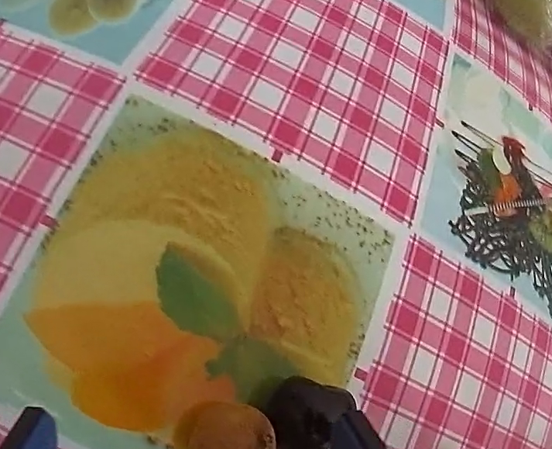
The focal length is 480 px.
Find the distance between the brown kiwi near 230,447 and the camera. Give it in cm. Approx. 11.7 cm.
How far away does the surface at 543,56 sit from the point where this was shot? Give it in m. Approx. 0.284 m.
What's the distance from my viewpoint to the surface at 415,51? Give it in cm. Approx. 22.7 cm.
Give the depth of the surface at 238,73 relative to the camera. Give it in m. Approx. 0.184 m.
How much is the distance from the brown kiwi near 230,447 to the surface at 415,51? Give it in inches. Approx. 8.0 in.
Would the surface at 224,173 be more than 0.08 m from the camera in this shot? Yes.
